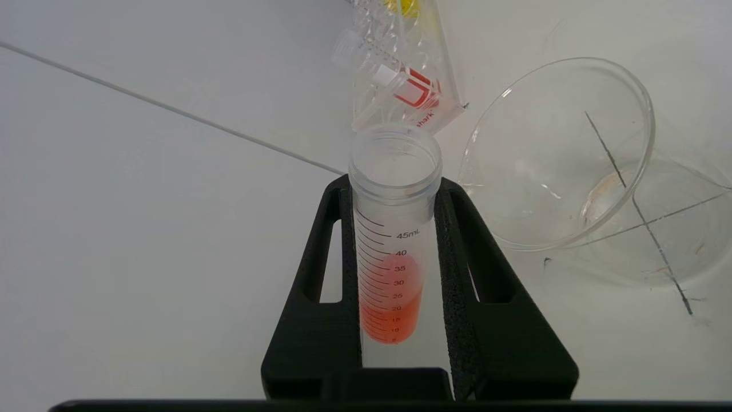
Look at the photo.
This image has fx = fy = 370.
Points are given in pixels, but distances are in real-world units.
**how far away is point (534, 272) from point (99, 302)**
Roughly 31.4 cm in a straight line.

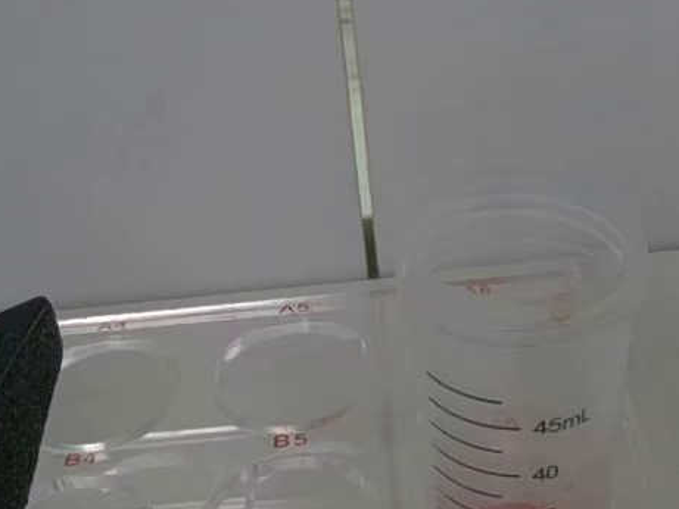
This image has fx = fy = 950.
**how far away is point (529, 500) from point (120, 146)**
Roughly 20.0 cm in a straight line.

